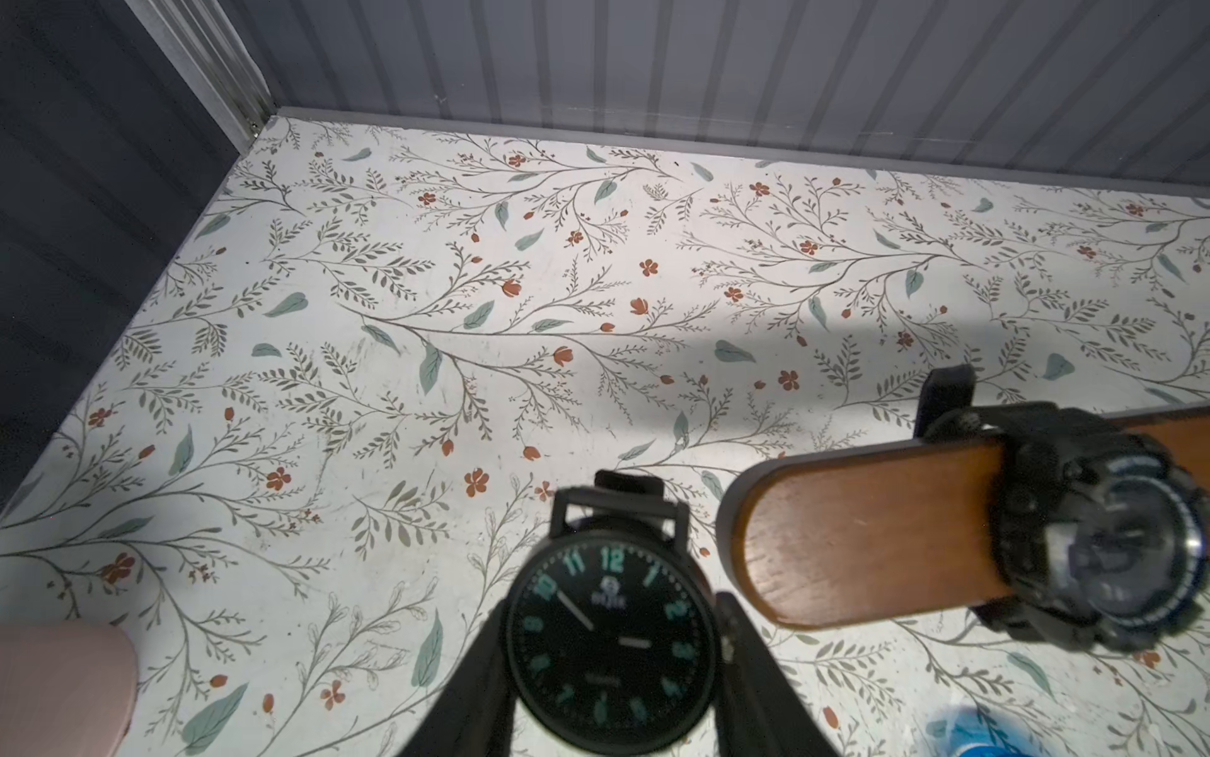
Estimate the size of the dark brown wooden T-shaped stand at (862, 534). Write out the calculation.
Physical size ~ 7.9 cm
Edges: (721, 554), (987, 517)
Size in pixels = sqrt((987 - 721)**2 + (554 - 517)**2) = 269 px
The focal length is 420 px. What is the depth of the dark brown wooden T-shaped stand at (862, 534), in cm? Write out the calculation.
Distance = focal length * physical size / size in pixels = 420 * 7.9 / 269 = 12.3 cm
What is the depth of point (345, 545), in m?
0.26
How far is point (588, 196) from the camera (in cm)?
39.4
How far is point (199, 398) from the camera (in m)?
0.30
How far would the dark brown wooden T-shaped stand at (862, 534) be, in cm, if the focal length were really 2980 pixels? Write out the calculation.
Distance = focal length * physical size / size in pixels = 2980 * 7.9 / 269 = 87.5 cm
